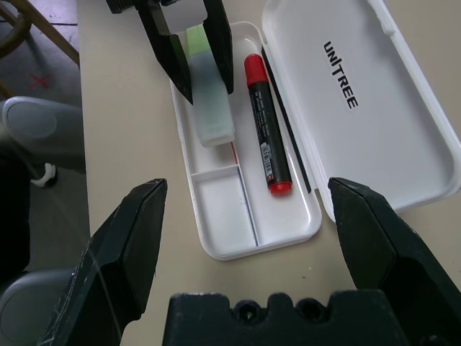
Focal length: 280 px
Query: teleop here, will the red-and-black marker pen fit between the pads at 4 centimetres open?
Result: yes
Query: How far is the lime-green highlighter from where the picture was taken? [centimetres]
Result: approx. 20.2 centimetres
